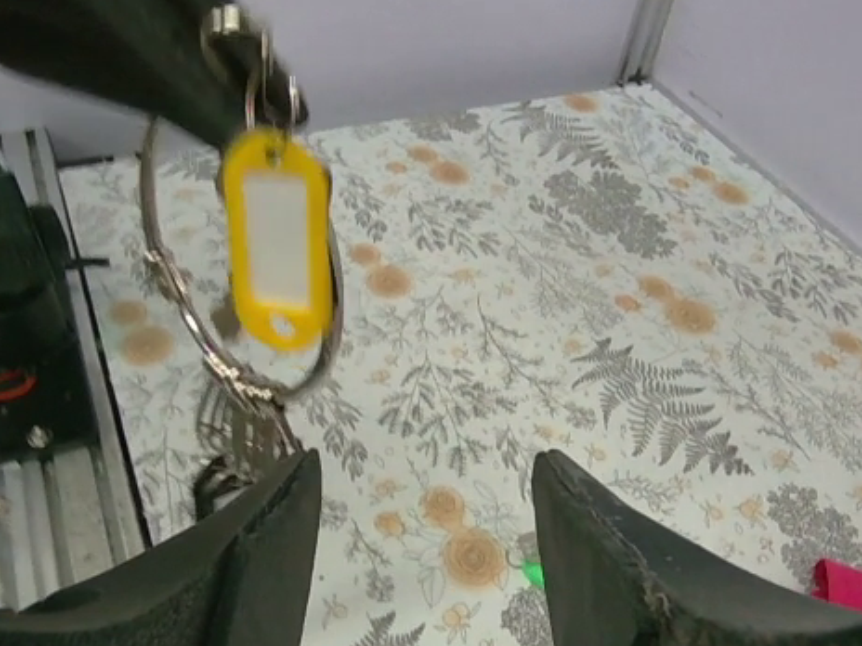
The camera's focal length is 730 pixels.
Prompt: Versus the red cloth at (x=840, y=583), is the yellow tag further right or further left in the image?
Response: left

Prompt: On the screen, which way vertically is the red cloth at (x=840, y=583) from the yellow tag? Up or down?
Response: down

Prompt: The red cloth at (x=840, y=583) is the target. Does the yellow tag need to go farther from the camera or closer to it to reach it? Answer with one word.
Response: farther

